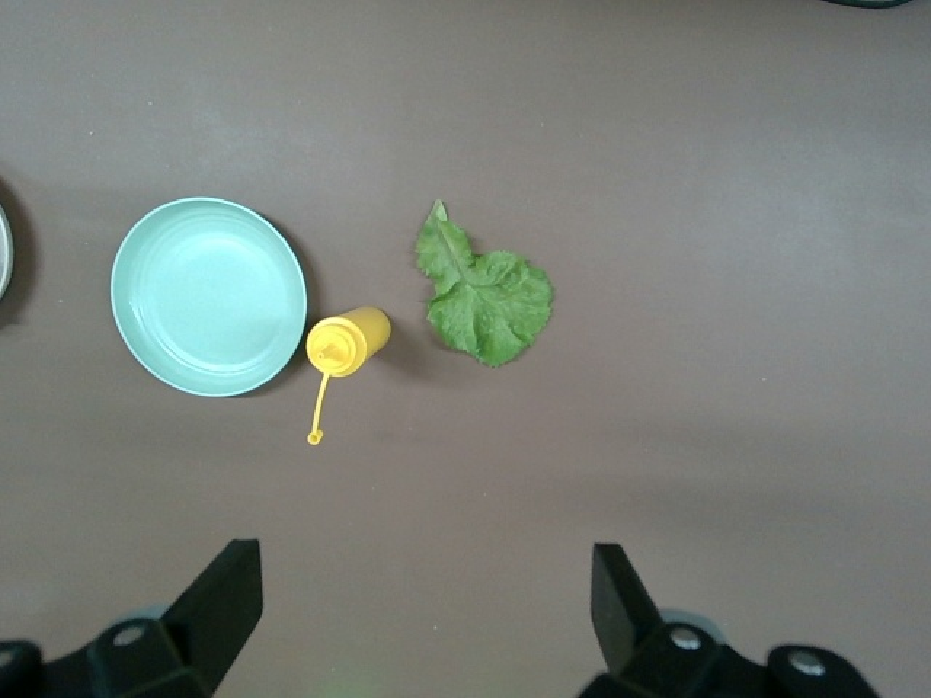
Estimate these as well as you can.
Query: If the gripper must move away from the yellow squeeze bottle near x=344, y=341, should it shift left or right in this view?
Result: Right.
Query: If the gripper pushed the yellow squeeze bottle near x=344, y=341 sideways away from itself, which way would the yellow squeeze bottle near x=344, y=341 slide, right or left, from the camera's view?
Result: Left.
